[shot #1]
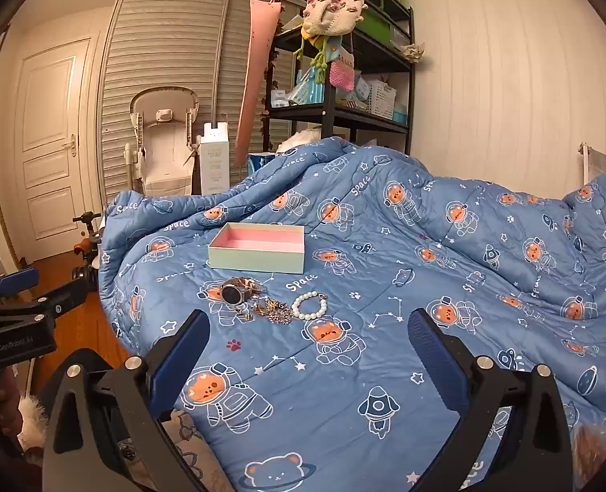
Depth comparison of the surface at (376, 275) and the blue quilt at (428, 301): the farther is the surface at (376, 275).
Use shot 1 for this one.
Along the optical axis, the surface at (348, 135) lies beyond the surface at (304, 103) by 781 millimetres.
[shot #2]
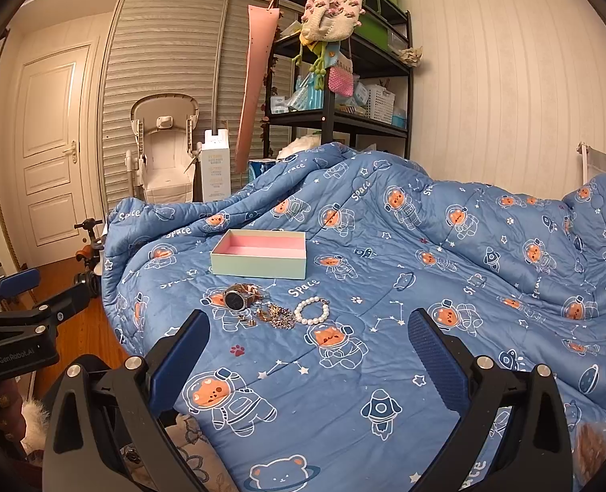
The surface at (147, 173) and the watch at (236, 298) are 1373 millimetres apart.
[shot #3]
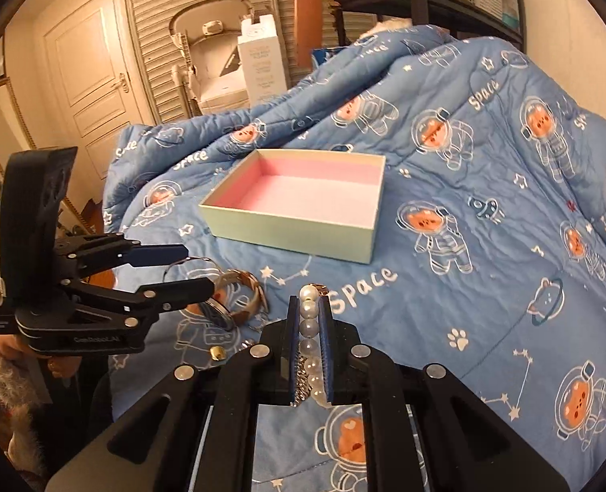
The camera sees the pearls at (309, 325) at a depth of 113 millimetres.
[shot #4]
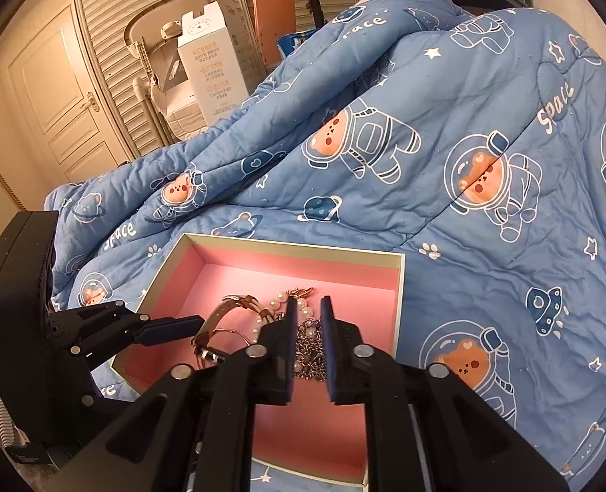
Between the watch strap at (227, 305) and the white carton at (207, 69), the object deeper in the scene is the white carton.
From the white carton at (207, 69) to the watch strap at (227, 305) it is 476 millimetres.
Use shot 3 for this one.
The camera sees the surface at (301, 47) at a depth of 649 millimetres.
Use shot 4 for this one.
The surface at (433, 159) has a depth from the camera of 180 millimetres.
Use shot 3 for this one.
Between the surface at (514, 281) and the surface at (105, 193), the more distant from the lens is the surface at (105, 193).
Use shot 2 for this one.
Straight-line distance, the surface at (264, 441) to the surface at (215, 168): 905 millimetres.
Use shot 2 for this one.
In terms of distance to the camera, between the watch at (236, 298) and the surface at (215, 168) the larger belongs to the surface at (215, 168).
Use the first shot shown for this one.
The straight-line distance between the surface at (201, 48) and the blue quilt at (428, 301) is 2039 millimetres.
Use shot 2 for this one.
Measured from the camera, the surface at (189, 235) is 626 millimetres away.
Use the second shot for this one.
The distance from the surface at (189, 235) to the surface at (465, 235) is 748 millimetres.
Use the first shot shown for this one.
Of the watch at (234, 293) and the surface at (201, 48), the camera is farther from the surface at (201, 48).
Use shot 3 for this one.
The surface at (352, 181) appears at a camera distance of 348 millimetres.
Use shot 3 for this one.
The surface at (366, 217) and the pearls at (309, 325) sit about 211 millimetres from each other.
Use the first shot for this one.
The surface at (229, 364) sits 278 millimetres from the camera.
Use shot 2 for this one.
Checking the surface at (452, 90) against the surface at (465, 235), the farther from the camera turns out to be the surface at (452, 90).
